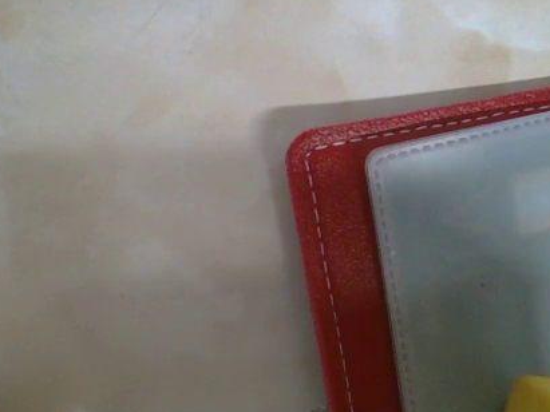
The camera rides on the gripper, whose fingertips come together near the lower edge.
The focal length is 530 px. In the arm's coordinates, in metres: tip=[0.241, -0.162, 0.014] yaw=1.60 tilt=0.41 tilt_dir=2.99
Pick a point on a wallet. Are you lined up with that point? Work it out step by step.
Wallet: at (486, 244)
Spot straight below the gripper: (241, 389)
Gap right in the picture ≈ 0.044 m
Gap up in the picture ≈ 0.028 m
Picture right, in the arm's axes = (cos(yaw), sin(yaw)) = (cos(1.60), sin(1.60)) = (-0.029, 1.000)
Picture up, in the arm's axes = (-sin(yaw), cos(yaw)) = (-1.000, -0.029)
Move = gap right × picture right + gap up × picture up = 0.044 × (-0.029, 1.000) + 0.028 × (-1.000, -0.029) = (-0.029, 0.043) m
Target = tip + move = (0.241, -0.162) + (-0.029, 0.043) = (0.212, -0.119) m
Distance to move = √((-0.029)² + 0.043²) = 0.052 m
Lined up (within 0.02 m)? 0.052 ≥ 0.02, so no
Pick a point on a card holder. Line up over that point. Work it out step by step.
Card holder: at (522, 230)
Spot straight below the gripper: (241, 389)
Gap right in the picture ≈ 0.050 m
Gap up in the picture ≈ 0.031 m
Picture right, in the arm's axes = (cos(yaw), sin(yaw)) = (cos(1.60), sin(1.60)) = (-0.029, 1.000)
Picture up, in the arm's axes = (-sin(yaw), cos(yaw)) = (-1.000, -0.029)
Move = gap right × picture right + gap up × picture up = 0.050 × (-0.029, 1.000) + 0.031 × (-1.000, -0.029) = (-0.032, 0.049) m
Target = tip + move = (0.241, -0.162) + (-0.032, 0.049) = (0.209, -0.113) m
Distance to move = √((-0.032)² + 0.049²) = 0.059 m
Lined up before moving (within 0.02 m)? 0.059 ≥ 0.02, so no
